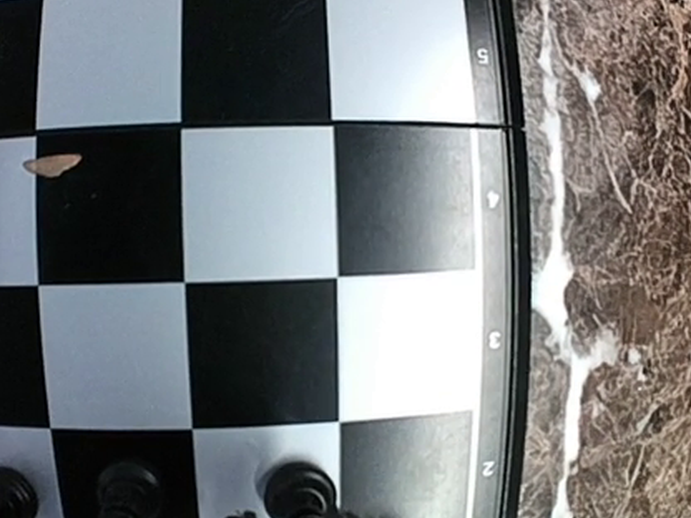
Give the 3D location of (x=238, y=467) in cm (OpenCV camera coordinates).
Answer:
(-2.2, 4.5, 11.7)

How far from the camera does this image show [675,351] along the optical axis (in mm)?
158

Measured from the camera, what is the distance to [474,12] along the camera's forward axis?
0.123 metres

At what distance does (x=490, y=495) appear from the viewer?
129 millimetres

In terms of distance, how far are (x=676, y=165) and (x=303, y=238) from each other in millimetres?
120

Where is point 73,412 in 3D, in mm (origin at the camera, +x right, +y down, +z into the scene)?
(-57, 33, 109)

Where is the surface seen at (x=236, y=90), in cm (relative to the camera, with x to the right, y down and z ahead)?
(-2.2, -3.5, 11.3)

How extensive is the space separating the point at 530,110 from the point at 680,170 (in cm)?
5.7

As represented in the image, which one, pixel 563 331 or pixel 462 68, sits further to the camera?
pixel 563 331

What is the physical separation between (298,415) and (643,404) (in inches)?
4.30

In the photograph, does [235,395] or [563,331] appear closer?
[235,395]

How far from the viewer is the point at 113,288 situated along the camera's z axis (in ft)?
0.360

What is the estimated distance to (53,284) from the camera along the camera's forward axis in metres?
0.107

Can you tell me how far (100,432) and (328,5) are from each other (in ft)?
0.344

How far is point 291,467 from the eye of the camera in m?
0.119

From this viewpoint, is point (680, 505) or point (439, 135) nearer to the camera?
point (439, 135)

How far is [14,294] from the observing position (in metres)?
0.106

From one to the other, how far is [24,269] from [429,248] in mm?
87

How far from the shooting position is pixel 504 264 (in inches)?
4.99

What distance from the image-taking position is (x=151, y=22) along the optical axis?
0.356 feet

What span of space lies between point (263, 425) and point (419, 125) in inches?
2.86
